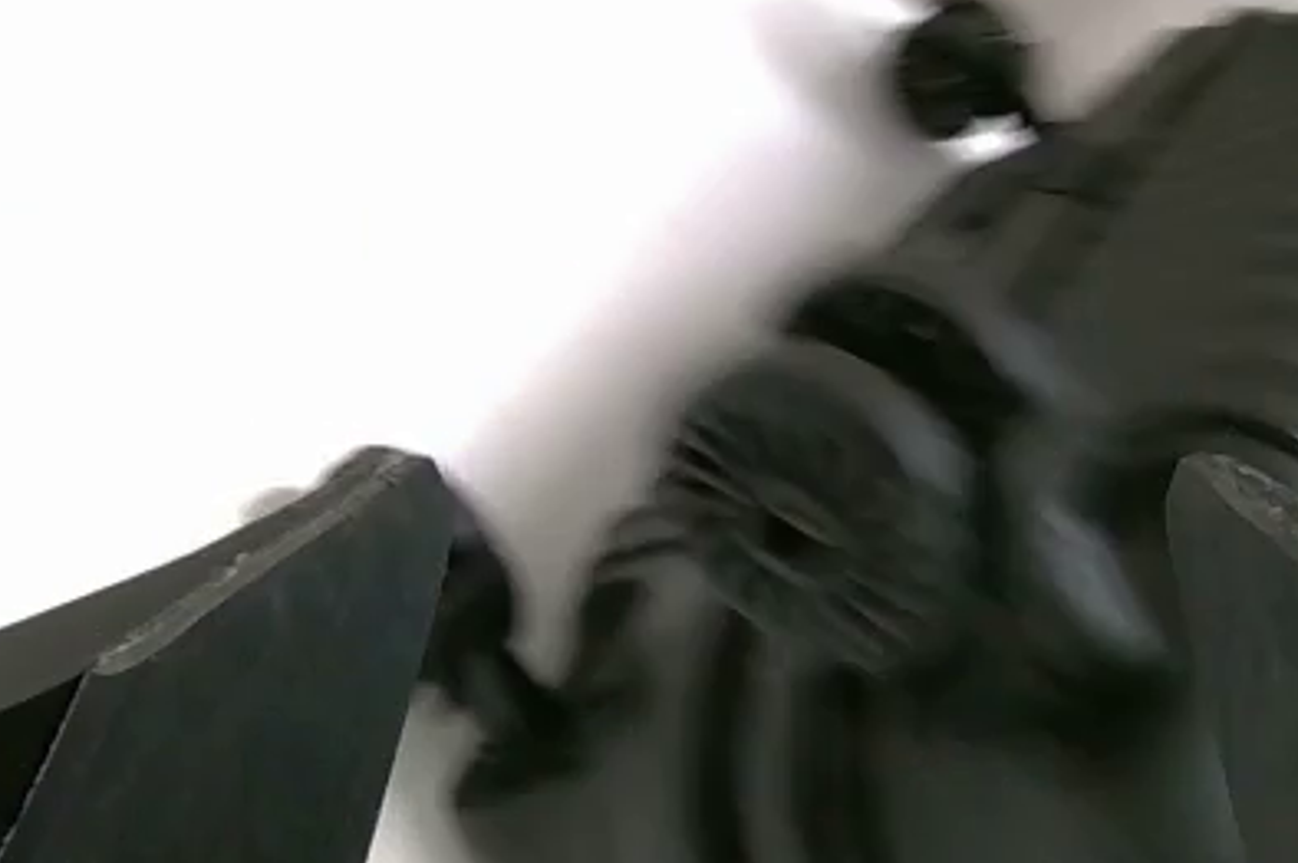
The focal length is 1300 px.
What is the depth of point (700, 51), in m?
0.448
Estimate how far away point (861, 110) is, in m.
0.500
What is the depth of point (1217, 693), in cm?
13.0
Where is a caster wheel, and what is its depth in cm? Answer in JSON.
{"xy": [963, 57], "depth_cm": 51.6}
